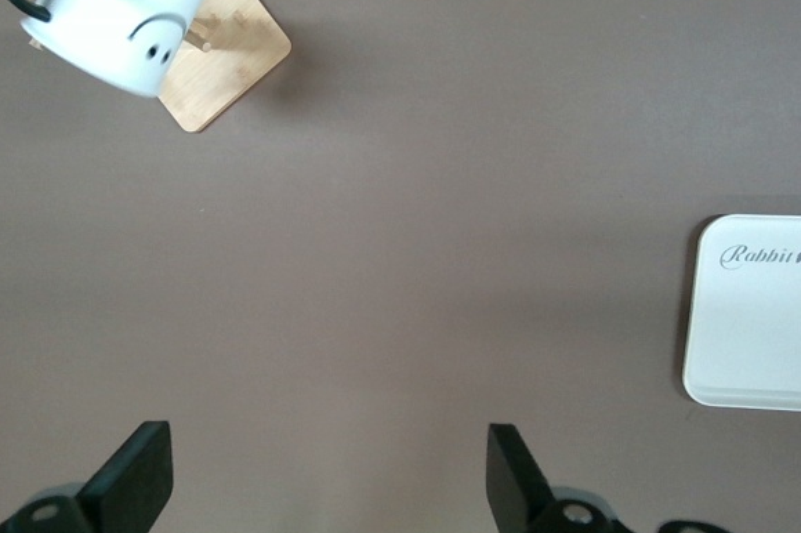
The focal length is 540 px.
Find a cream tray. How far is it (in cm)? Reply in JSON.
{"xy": [751, 314], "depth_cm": 59.4}
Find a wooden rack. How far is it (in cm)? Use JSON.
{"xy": [242, 50], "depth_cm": 60.3}
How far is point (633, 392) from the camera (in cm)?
62.6
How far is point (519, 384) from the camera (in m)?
0.639
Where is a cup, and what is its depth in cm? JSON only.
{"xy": [111, 15], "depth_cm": 33.0}
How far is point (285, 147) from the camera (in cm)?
62.4
